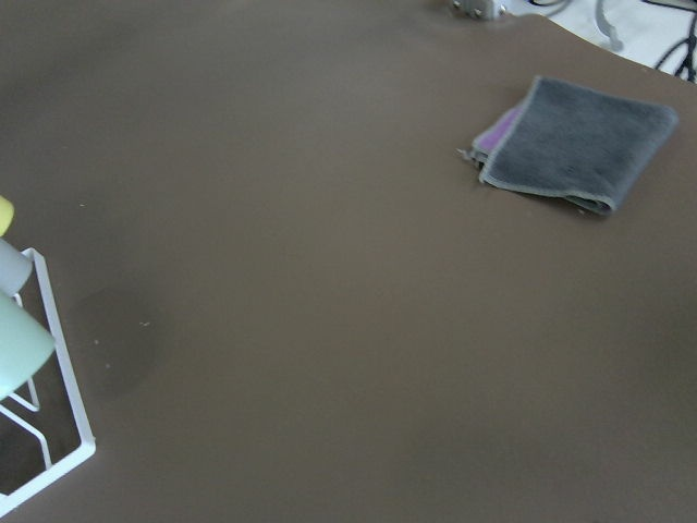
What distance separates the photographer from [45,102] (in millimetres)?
663

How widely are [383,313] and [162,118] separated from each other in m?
0.381

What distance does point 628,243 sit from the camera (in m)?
0.358

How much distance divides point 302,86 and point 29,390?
392 mm

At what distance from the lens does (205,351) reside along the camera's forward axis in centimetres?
37.9

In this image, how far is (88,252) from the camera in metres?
0.472

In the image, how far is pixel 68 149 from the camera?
58.4 centimetres

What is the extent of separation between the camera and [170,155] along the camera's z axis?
0.535m

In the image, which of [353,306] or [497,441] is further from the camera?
[353,306]

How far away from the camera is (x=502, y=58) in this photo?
1.694ft

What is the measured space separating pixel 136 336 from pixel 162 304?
0.032 meters

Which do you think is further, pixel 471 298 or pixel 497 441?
pixel 471 298

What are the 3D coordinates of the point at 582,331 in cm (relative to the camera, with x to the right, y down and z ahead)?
(15.1, 4.7, 32.8)

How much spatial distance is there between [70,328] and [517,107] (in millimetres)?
433

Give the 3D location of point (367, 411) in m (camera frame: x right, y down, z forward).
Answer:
(0.011, 0.098, 0.326)

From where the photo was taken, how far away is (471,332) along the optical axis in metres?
0.343

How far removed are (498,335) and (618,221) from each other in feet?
0.425

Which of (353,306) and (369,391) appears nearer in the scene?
(369,391)

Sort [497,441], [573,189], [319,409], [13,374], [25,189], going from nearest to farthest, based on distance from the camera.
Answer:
[13,374] → [497,441] → [319,409] → [573,189] → [25,189]

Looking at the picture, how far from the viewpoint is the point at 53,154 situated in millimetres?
584

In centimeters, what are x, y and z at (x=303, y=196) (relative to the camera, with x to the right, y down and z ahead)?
(-4.2, -5.7, 45.6)

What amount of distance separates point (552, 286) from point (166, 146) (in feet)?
1.368

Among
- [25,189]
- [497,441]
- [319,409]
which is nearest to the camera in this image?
[497,441]
